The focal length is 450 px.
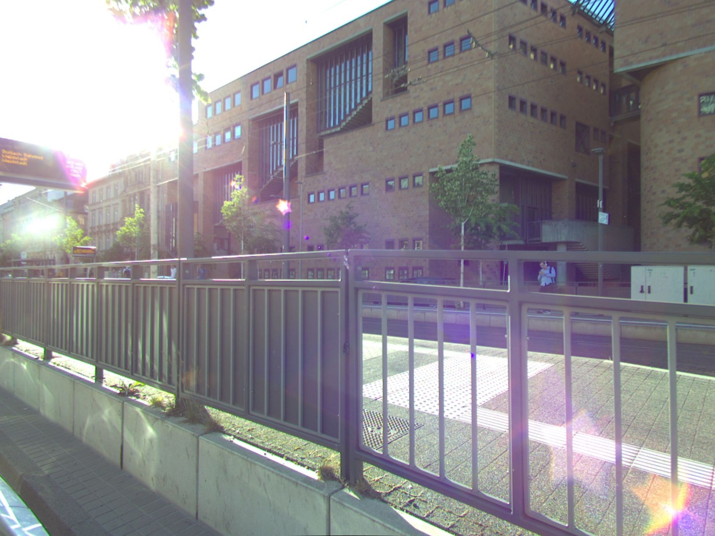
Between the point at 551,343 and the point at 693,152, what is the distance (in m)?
21.4

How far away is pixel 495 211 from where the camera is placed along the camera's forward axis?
24880mm

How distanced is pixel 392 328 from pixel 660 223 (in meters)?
21.4

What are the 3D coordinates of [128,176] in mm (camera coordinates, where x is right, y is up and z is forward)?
(-32162, 12534, 62094)

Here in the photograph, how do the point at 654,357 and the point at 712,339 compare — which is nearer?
the point at 654,357

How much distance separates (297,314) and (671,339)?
11.1 metres

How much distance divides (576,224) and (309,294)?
1951 centimetres

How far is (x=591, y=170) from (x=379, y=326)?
29.8 metres

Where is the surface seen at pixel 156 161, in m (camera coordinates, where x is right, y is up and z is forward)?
(-2.60, 1.34, 5.71)

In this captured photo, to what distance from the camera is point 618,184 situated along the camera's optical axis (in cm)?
3786

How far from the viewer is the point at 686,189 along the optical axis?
64.6 feet

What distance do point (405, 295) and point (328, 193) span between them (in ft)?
70.5

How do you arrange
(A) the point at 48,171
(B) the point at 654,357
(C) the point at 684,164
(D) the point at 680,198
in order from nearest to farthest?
(B) the point at 654,357
(A) the point at 48,171
(D) the point at 680,198
(C) the point at 684,164

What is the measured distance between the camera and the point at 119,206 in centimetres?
6421

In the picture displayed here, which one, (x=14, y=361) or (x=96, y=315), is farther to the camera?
(x=14, y=361)

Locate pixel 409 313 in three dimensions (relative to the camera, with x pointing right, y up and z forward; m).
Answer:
(1.57, -1.32, 13.43)

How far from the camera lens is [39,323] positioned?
4767mm

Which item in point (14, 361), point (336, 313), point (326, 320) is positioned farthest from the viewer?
point (336, 313)

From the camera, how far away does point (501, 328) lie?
1152 cm

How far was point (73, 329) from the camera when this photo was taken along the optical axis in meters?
4.14

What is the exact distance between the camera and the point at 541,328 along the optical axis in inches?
430

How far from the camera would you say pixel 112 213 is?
215 ft

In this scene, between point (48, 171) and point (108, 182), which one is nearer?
point (48, 171)
